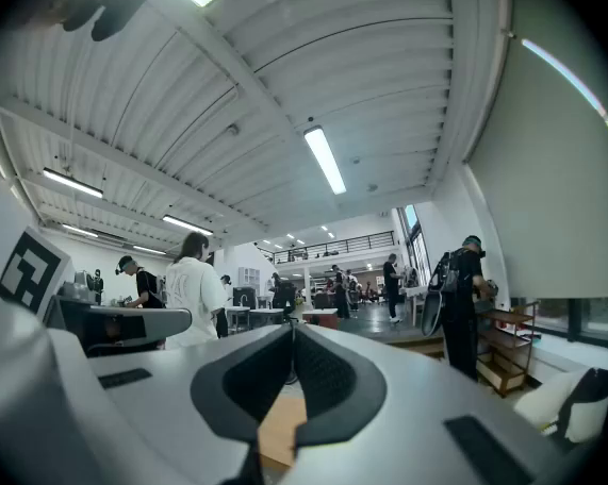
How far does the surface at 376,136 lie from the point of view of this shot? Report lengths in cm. 172.7 cm.
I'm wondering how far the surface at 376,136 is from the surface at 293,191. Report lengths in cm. 157.4 cm.
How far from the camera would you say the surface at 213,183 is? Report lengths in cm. 226.3 cm.
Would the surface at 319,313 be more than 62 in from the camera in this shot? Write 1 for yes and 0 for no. 1
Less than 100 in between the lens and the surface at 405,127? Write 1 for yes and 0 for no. 1
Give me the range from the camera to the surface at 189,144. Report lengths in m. 1.496 m.
